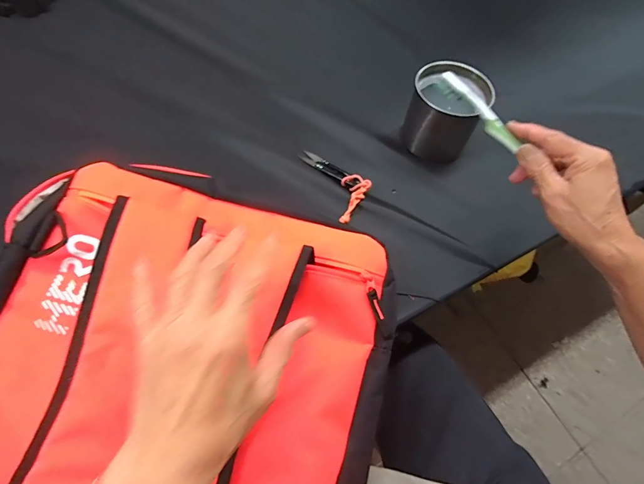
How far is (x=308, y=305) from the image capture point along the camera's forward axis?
1.151 feet

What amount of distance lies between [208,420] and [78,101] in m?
0.55

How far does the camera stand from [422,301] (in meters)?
0.41

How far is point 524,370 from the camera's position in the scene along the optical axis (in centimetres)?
112.6

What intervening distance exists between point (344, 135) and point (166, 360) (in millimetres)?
405

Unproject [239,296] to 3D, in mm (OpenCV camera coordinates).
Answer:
(-52, 34, 224)

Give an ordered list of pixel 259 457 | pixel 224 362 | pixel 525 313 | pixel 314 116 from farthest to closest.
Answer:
pixel 525 313 → pixel 314 116 → pixel 259 457 → pixel 224 362

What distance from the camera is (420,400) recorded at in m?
0.47

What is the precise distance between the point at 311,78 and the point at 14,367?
54.3 centimetres

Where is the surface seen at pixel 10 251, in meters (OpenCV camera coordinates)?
(-0.306, 0.010, 0.346)

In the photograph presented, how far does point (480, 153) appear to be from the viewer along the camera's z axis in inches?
19.62

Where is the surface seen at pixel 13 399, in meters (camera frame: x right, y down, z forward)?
(-0.272, 0.139, 0.311)

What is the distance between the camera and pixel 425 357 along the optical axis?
49.7 cm

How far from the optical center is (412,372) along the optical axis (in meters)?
0.49

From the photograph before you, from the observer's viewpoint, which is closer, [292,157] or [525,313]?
[292,157]

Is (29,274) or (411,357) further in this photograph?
(411,357)

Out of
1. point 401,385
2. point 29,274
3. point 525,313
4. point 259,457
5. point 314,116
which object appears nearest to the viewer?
point 259,457

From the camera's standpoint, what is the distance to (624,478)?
98.3cm

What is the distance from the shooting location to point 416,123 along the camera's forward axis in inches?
19.58

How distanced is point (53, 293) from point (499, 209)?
543 mm

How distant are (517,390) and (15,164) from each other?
1327mm

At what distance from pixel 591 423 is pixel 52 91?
153.2 cm

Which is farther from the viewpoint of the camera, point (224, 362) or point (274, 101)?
point (274, 101)
